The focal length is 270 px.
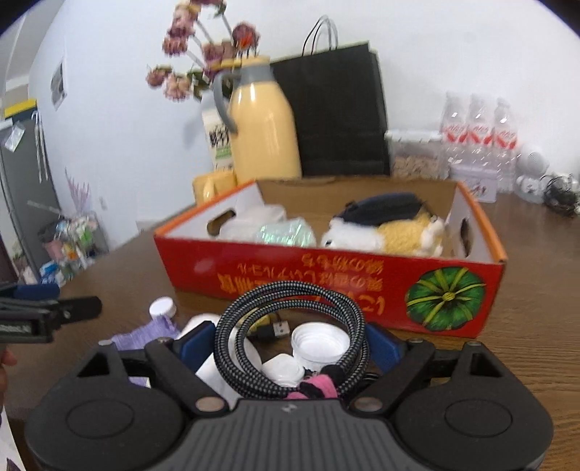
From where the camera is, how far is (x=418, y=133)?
46.1cm

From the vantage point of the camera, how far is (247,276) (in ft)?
0.771

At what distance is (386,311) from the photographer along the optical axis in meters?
0.194

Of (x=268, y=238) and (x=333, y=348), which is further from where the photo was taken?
(x=268, y=238)

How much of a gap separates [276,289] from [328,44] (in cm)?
67.5

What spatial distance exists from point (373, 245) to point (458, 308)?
0.095 m

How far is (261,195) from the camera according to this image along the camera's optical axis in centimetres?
45.4

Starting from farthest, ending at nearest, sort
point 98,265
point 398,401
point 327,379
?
point 98,265
point 327,379
point 398,401

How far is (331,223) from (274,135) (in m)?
0.281

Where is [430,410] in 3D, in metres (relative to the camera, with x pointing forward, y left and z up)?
(0.049, -0.032, -0.034)

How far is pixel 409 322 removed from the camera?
7.49 inches

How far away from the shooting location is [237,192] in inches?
15.86

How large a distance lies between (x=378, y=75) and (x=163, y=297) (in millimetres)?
588

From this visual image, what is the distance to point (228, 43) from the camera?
439 millimetres

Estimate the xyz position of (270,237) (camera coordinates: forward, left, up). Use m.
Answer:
(0.257, 0.019, 0.023)

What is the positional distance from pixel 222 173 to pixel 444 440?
58.7cm

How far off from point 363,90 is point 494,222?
0.357m

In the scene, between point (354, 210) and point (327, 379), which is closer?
point (327, 379)

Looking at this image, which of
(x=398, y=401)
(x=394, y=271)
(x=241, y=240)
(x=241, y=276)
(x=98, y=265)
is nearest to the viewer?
(x=398, y=401)

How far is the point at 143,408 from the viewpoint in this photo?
4.9cm

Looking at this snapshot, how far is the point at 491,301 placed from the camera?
151 millimetres

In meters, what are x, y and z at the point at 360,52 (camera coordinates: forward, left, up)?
(0.409, -0.139, 0.421)
